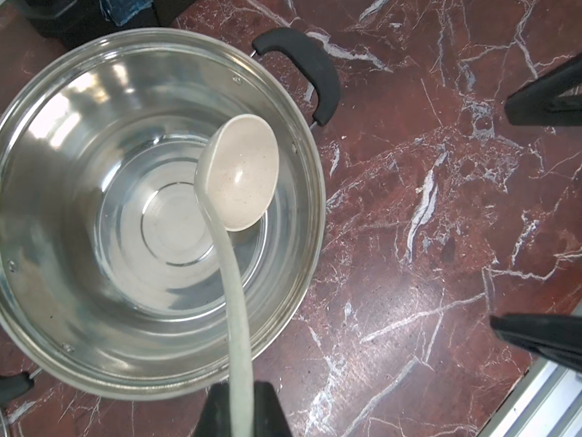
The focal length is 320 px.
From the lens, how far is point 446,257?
14.97 inches

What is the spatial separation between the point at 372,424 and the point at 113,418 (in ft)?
0.856

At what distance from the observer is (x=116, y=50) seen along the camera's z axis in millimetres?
233

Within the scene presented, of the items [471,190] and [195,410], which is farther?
[471,190]

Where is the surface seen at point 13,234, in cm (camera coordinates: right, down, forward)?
(-21.6, 1.2, 21.3)

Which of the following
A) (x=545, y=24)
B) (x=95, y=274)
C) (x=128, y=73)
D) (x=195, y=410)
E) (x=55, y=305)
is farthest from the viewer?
(x=545, y=24)

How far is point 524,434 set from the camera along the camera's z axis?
0.364m

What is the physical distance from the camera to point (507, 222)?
398mm

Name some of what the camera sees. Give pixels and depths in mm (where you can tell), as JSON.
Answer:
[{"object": "spoon", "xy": [240, 173], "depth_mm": 259}, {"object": "open pot", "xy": [24, 140], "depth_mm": 217}, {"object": "red desk", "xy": [448, 227], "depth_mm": 386}, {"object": "clear water", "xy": [127, 248]}]

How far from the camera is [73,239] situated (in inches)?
10.47

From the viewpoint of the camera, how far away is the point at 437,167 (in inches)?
15.53

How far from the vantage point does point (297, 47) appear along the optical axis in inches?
9.86

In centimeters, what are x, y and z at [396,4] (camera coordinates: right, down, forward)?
(12.7, -24.9, 41.9)

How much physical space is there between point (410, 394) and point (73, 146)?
400mm

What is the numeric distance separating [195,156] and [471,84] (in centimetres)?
33.9

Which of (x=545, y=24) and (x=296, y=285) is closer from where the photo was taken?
(x=296, y=285)

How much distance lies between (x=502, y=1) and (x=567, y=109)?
1.259 ft

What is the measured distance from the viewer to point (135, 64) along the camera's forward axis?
247mm
